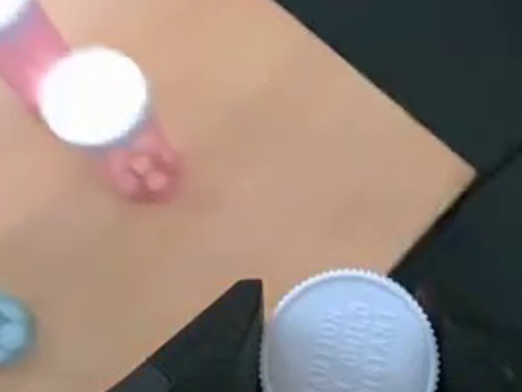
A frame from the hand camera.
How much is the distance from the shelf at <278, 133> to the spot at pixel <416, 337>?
13.6 cm

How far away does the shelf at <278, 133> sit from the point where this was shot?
21.9 cm

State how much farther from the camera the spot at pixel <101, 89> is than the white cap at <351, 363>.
6.8 cm

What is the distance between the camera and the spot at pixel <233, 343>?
7.9 cm

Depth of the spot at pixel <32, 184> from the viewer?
21.7 cm

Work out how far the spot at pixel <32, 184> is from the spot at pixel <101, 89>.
7.4 cm

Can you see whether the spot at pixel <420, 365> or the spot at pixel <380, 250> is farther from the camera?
the spot at pixel <380, 250>

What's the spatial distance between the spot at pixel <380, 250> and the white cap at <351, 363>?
12.0 cm

